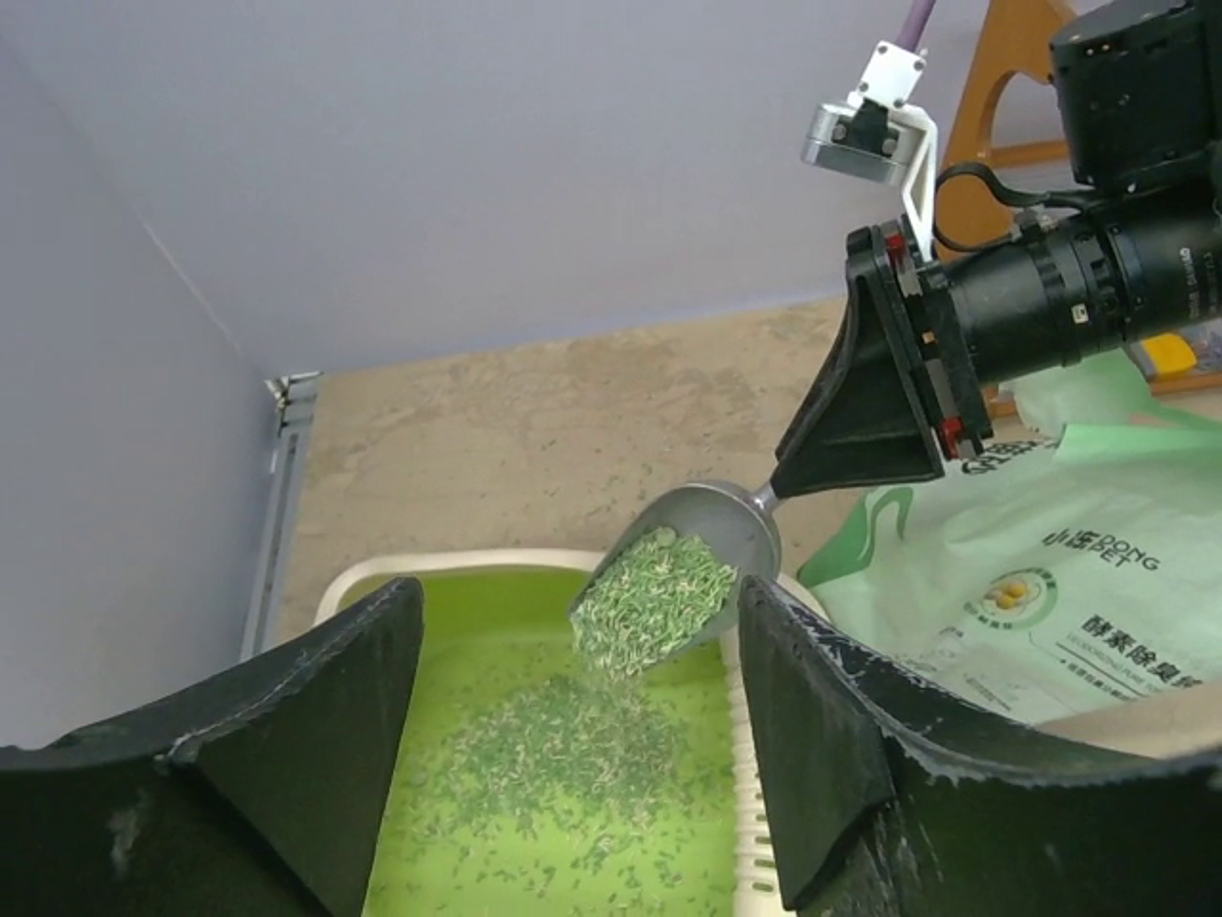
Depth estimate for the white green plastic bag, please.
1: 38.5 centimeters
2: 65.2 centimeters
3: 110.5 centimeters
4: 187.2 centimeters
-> 1
